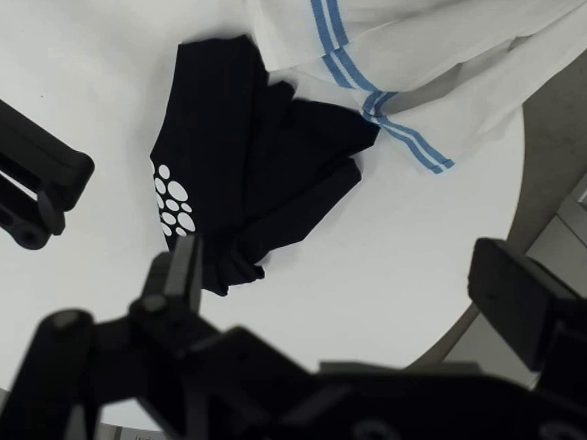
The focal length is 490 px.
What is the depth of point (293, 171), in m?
0.57
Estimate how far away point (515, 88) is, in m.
0.51
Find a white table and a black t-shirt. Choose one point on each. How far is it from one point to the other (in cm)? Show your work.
White table: at (106, 56), depth ~ 54.6 cm
Black t-shirt: at (213, 137), depth ~ 55.1 cm
Offset in the image plane ~ 14.8 cm
Depth offset = 55.1 - 54.6 = 0.5 cm
Distance = sqrt(offset in the image plane**2 + depth offset**2) = sqrt(14.8**2 + 0.5**2) = 14.8 cm
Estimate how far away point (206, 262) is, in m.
0.66
